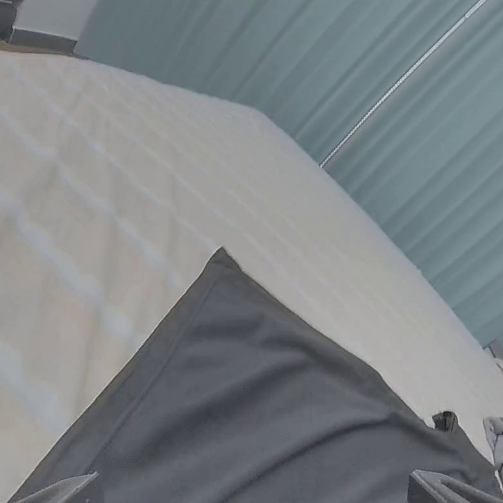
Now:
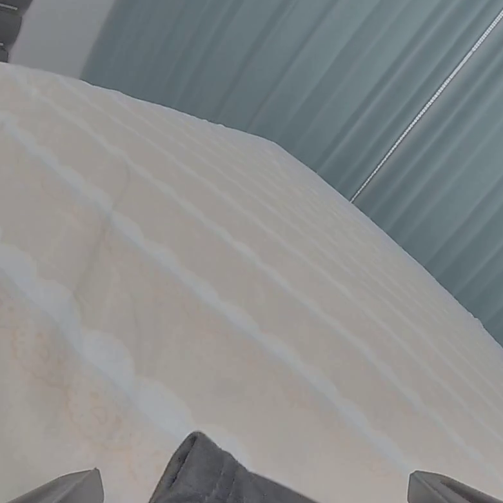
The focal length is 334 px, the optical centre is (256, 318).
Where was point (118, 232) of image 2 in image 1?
[180, 180]
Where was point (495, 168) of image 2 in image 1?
[452, 144]
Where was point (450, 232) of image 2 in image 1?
[408, 196]
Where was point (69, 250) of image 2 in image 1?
[165, 186]
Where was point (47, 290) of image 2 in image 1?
[164, 200]
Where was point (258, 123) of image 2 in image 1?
[248, 88]
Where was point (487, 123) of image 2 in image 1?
[449, 104]
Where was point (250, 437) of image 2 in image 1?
[236, 257]
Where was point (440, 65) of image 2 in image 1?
[413, 50]
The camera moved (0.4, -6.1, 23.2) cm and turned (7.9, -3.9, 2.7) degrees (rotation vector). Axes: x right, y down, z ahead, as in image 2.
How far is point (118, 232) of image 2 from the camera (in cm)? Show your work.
Match in image 1: (180, 180)
Lens distortion: too large to triangulate
Depth ≈ 17.2 cm
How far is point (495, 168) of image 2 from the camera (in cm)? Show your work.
Match in image 1: (452, 144)
Lens distortion: too large to triangulate
Depth ≈ 102.9 cm
